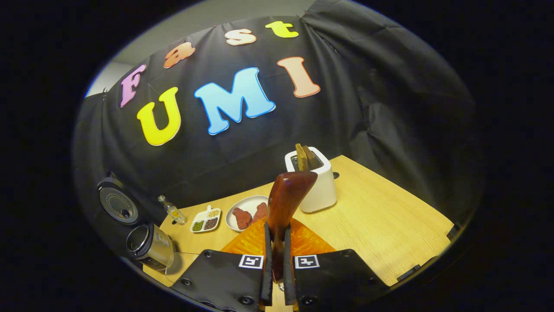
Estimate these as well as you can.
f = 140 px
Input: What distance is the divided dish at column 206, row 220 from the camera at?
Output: Depth: 51.0 cm.
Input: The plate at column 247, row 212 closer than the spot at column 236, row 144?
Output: Yep
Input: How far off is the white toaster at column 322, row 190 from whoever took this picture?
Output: The white toaster at column 322, row 190 sits about 36.7 cm away.
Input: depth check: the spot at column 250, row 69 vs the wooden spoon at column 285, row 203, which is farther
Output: I think the spot at column 250, row 69.
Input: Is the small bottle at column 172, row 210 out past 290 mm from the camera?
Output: Yep
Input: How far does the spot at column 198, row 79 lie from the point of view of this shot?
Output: It's about 52.3 cm away.
